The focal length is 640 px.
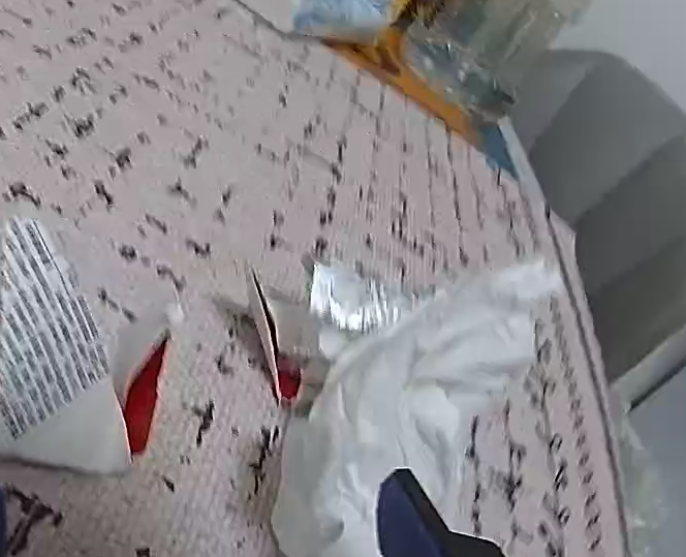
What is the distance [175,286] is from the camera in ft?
0.624

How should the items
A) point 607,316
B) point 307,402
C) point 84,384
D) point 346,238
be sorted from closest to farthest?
point 84,384 → point 307,402 → point 346,238 → point 607,316

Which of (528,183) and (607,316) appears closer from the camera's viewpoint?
(528,183)

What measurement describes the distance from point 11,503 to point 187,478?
4.5cm

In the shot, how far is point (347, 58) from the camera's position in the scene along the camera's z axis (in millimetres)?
469

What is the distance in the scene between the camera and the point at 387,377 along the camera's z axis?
0.157 meters

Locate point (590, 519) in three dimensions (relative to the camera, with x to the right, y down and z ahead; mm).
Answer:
(114, 100, 251)

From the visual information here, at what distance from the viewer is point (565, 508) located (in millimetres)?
243

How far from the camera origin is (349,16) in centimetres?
45.4

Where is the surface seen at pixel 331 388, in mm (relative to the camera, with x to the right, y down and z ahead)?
(-3, 26, 154)

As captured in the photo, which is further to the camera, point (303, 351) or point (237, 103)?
point (237, 103)

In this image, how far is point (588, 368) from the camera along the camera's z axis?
355mm

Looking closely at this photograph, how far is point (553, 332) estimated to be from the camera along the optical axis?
352 millimetres

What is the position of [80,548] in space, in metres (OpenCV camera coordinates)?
(-0.054, 0.058, 0.118)

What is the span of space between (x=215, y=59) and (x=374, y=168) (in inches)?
4.14

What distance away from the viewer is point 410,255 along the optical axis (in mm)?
300

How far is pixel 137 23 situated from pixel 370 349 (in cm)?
24.5

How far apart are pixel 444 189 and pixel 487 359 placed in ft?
0.797

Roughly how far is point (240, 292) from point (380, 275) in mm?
80

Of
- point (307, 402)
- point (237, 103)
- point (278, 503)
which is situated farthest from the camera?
point (237, 103)

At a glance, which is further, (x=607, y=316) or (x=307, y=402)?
(x=607, y=316)

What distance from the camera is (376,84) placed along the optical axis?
0.463m

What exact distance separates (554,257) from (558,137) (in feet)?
1.629
